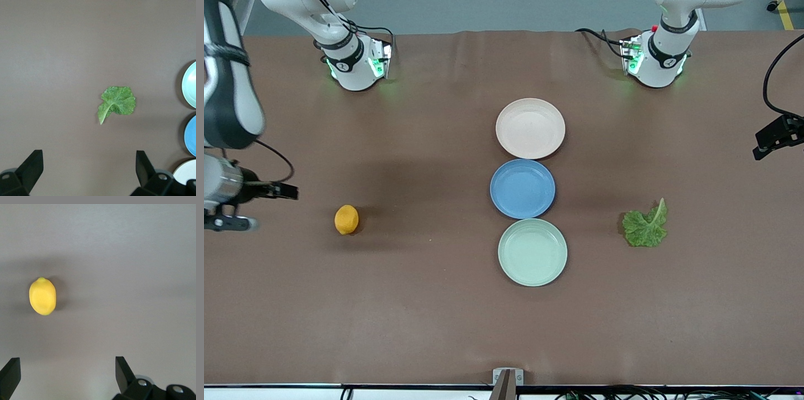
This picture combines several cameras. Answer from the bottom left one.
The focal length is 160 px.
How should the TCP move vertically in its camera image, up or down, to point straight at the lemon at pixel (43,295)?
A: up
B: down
A
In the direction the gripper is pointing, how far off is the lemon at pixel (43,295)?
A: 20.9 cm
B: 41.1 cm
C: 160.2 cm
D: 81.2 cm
A
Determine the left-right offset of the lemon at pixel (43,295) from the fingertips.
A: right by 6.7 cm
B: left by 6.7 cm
B
